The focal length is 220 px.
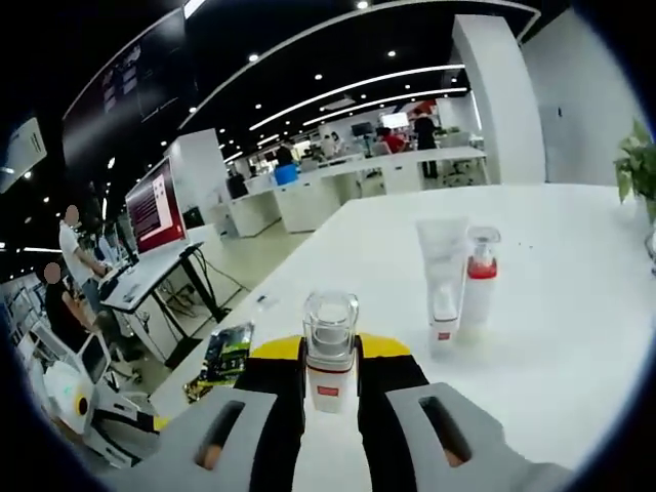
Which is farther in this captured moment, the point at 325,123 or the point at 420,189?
the point at 325,123

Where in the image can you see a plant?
(640, 163)

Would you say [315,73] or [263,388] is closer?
[263,388]

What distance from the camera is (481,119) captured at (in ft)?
6.340

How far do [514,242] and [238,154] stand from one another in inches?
235.30

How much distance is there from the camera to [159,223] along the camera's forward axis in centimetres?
47.1

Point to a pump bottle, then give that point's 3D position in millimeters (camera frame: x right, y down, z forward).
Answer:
[478,279], at (164, 41, 197)

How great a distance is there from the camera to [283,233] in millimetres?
3394

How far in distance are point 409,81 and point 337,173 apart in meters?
4.243

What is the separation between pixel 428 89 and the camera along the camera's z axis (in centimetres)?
426.1

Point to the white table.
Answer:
(575, 349)

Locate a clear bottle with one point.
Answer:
[330, 320]

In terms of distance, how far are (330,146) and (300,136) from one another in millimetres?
903

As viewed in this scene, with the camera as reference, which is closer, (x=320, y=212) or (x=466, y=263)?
(x=466, y=263)

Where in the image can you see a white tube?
[442,279]

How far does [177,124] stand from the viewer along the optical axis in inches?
120.27

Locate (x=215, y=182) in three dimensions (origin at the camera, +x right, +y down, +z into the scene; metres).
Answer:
(-2.438, -1.261, 4.062)

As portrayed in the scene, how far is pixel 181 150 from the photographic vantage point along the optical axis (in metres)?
3.361

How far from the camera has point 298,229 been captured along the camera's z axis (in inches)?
123.45

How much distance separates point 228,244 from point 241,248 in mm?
693

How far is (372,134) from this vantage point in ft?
16.100

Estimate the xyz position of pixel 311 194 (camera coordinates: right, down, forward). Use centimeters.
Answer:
(-24.7, -62.7, 279.8)
